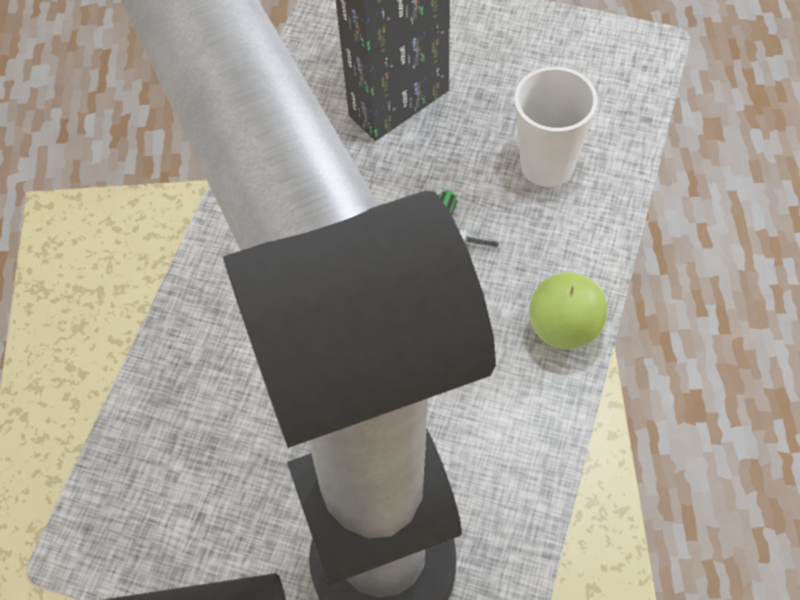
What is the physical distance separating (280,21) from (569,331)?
3.950 feet

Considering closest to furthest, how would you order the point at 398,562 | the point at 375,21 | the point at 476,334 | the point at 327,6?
the point at 476,334
the point at 398,562
the point at 375,21
the point at 327,6

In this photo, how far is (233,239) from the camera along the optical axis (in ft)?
3.27

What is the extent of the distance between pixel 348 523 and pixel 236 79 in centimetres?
27.8

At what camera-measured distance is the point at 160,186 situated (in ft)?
3.37

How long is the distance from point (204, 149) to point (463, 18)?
66.1 cm

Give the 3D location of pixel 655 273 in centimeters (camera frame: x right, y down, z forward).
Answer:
(37.1, -3.8, 167.0)

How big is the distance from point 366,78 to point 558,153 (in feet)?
0.57

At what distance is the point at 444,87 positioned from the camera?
1.06m

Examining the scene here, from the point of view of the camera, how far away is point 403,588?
31.49 inches

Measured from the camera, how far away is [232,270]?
436 mm

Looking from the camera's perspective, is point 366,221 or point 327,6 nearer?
point 366,221

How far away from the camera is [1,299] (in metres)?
1.69

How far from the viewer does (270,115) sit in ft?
1.61

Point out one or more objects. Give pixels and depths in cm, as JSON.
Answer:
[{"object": "bolt", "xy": [478, 240], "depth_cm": 97.8}]

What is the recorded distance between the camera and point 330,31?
1.11 metres

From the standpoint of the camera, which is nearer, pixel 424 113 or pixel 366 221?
pixel 366 221

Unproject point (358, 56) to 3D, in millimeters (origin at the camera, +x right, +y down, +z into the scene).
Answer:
(-35, -203, 960)
